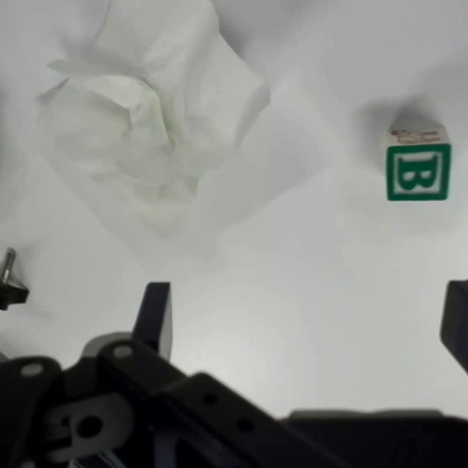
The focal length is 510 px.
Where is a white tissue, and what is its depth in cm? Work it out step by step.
Pixel: (157, 102)
Opposite edges: (86, 48), (232, 154)
Size in pixels = sqrt((232 - 86)**2 + (154 - 48)**2) = 180 px
True size ~ 11.2 cm
Depth = focal length * true size / size in pixels = 510 * 11.2 / 180 = 31.7 cm
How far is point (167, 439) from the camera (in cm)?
9.4
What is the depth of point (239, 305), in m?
0.380
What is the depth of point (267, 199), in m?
0.330
